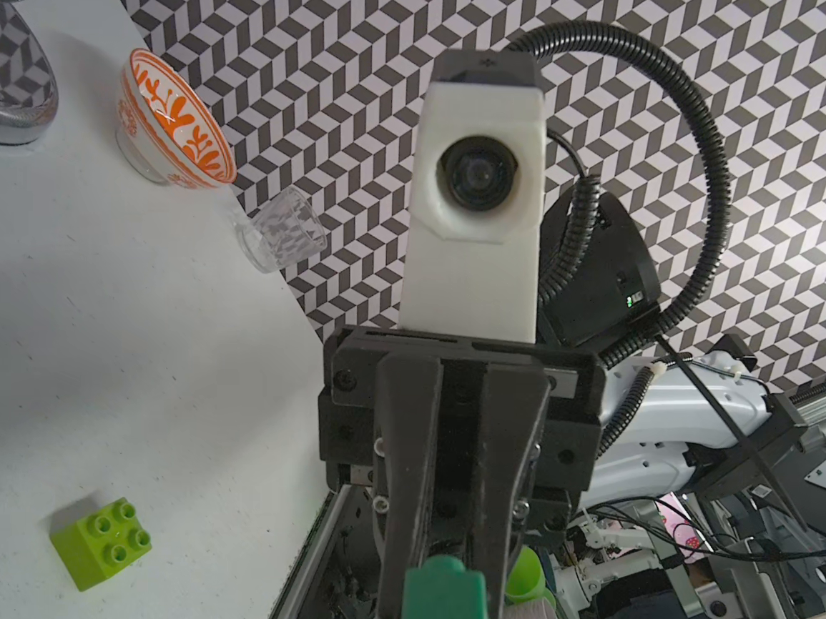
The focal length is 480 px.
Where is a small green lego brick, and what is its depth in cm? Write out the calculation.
Location: (102, 541)
Endpoints: (88, 515), (117, 572)
Size in pixels = sqrt((117 - 88)^2 + (572 - 515)^2) = 64 px
Real size ≈ 3.1 cm
Depth = focal length * real size / size in pixels = 480 * 3.1 / 64 = 23.2 cm
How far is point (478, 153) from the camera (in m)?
0.127
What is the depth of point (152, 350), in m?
0.365
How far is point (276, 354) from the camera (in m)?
0.538
